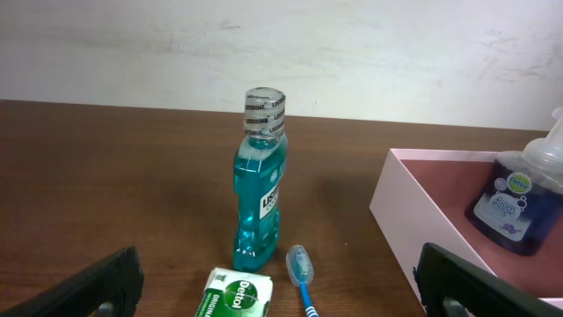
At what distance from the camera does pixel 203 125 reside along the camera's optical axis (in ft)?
1.819

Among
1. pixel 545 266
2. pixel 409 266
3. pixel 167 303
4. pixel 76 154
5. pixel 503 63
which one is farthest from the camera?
pixel 503 63

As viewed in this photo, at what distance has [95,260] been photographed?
278 millimetres

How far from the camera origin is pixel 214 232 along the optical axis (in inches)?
12.78

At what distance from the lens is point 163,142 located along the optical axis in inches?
19.06

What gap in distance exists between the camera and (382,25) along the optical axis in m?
0.549

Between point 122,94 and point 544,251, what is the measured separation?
2.392 ft

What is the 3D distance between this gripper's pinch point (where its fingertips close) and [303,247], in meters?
0.204

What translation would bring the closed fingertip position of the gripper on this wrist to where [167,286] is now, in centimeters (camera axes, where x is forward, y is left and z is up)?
(16.7, 10.5, -8.4)

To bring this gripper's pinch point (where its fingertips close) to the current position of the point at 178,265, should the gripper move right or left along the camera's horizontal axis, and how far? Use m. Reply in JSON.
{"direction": "left", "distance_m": 0.103}

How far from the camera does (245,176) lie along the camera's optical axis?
0.723 ft

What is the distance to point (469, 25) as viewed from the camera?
560 mm

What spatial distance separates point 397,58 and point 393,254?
0.425 meters

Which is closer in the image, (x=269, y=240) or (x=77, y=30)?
(x=269, y=240)

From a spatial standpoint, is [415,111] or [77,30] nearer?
[77,30]

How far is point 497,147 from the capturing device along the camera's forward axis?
59.3 centimetres

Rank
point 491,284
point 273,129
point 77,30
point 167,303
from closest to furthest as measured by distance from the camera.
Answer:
point 491,284 < point 273,129 < point 167,303 < point 77,30

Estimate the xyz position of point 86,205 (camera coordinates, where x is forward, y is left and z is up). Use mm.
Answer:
(340, 236, -56)

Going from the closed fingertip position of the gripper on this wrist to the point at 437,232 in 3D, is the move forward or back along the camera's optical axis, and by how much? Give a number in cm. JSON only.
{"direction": "forward", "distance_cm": 15.6}

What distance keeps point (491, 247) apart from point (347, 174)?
0.667 ft

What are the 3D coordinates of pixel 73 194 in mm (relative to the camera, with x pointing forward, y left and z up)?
(355, 262, -44)

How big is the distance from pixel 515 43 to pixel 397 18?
26.8 centimetres

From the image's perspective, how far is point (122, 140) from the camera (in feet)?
1.565

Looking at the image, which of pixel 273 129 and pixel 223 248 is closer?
pixel 273 129

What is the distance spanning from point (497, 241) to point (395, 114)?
365mm

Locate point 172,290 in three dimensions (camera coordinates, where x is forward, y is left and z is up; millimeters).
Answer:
(259, 100, -119)

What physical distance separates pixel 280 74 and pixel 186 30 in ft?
0.640
